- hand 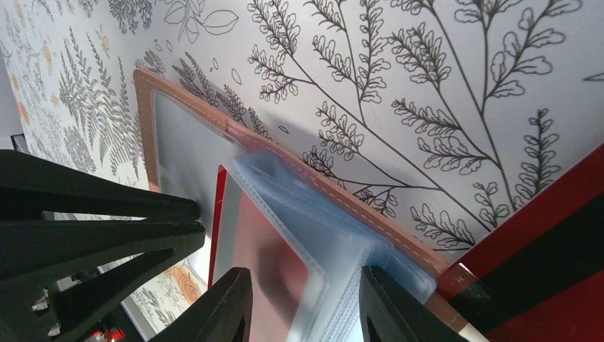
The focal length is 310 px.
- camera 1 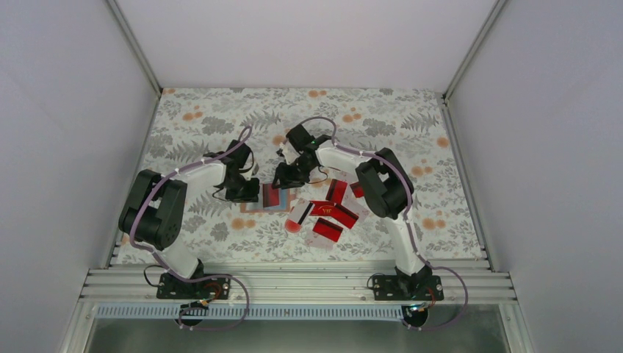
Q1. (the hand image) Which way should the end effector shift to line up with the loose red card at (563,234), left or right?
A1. For the loose red card at (563,234), it's right.

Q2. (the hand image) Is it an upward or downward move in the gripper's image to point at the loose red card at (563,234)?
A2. Up.

